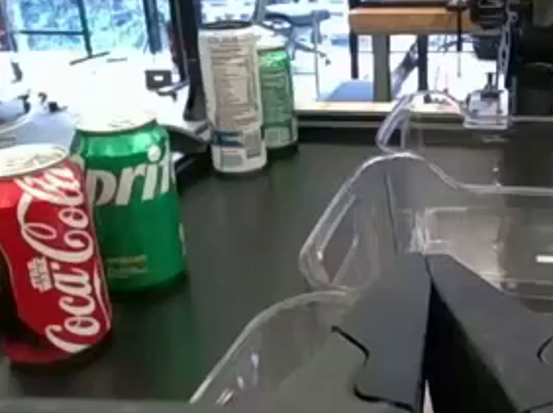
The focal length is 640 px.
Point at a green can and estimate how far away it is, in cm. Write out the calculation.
Pixel: (130, 200)
Edge pixels: (114, 114), (149, 289)
Size in the image = sqrt((149 - 114)**2 + (289 - 114)**2) = 178 px
Physical size ~ 12.0 cm
Depth = focal length * physical size / size in the image = 640 * 12.0 / 178 = 43.1 cm
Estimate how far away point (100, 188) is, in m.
0.41
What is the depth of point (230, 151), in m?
0.63
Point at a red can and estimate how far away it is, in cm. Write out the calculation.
Pixel: (36, 247)
Edge pixels: (13, 147), (59, 360)
Size in the image = sqrt((59 - 13)**2 + (360 - 147)**2) = 218 px
Physical size ~ 12.4 cm
Depth = focal length * physical size / size in the image = 640 * 12.4 / 218 = 36.4 cm
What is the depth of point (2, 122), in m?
3.28
